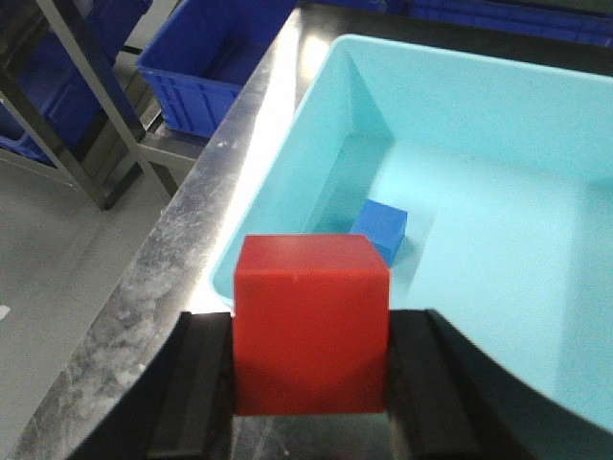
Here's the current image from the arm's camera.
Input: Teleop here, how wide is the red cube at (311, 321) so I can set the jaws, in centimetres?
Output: 3.4 cm
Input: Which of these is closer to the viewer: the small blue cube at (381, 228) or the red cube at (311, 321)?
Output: The red cube
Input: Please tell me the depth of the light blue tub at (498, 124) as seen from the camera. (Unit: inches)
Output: 14.9 in
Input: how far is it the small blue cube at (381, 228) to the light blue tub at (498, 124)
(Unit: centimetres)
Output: 13.1 cm
